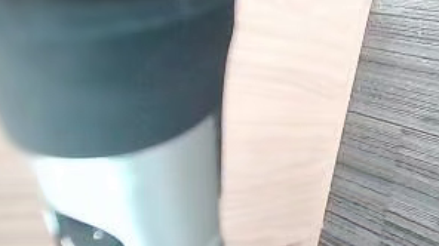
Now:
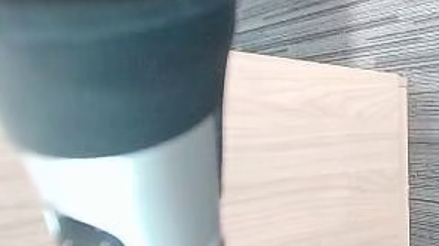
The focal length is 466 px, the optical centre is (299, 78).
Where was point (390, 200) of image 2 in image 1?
[331, 109]
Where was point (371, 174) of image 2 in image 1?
[320, 80]
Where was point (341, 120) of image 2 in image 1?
[307, 21]
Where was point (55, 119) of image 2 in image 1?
on the gripper
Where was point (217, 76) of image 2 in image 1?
on the gripper
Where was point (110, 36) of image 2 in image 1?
on the gripper
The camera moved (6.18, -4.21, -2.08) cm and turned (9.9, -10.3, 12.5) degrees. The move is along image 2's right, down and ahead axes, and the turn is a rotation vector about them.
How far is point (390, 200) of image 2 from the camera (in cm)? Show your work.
In image 1: (331, 109)
Lens distortion: small
With the camera's turn undone = (331, 109) rotated by (-9.9, 10.3, -12.5) degrees = (434, 176)
Shift in x = 434 - 390 = 44 px
Pixels from centre = 434 - 299 = 135 px
Depth = (focal length × move right - pixels from centre × move ahead) / shift = (466 × 6.18 - 135 × (-2.08)) / 44 = (2879.88 - (-280.8)) / 44 = 3160.68 / 44 = 71.8 cm
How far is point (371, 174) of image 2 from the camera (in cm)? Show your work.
In image 1: (320, 80)
Lens distortion: small
With the camera's turn undone = (320, 80) rotated by (-9.9, 10.3, -12.5) degrees = (415, 148)
Shift in x = 415 - 371 = 44 px
Pixels from centre = 415 - 299 = 116 px
Depth = (focal length × move right - pixels from centre × move ahead) / shift = (466 × 6.18 - 116 × (-2.08)) / 44 = (2879.88 - (-241.28)) / 44 = 3121.16 / 44 = 70.9 cm
